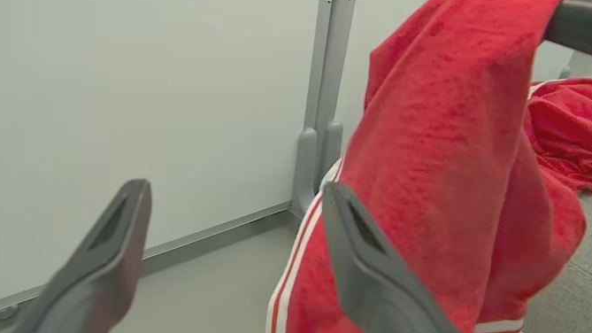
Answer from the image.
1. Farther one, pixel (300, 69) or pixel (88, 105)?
Pixel (300, 69)
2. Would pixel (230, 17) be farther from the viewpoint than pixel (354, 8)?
No
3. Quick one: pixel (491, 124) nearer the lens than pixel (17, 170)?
Yes
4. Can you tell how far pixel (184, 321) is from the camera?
Roughly 685 mm
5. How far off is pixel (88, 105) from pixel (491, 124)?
Roughly 507 mm
